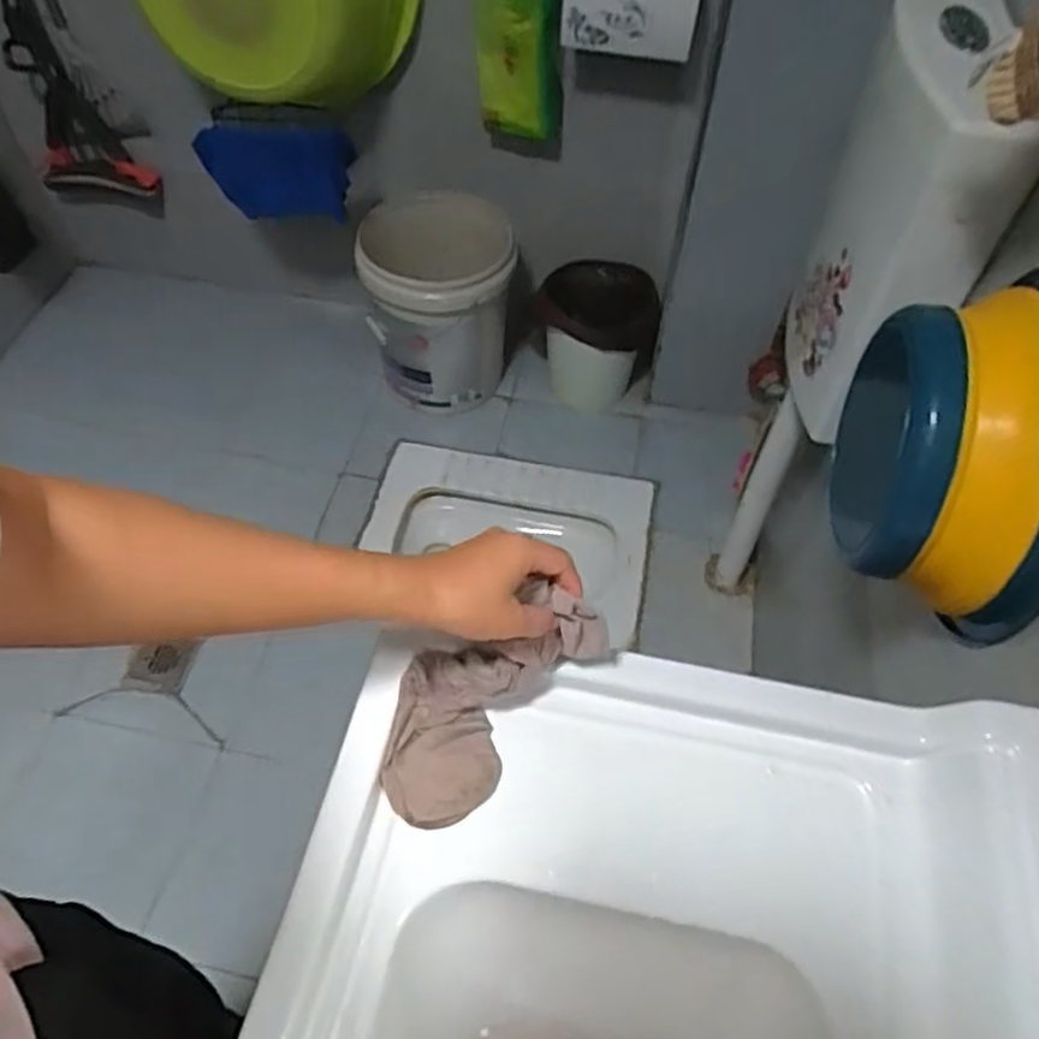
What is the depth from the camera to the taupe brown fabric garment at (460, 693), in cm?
53.0
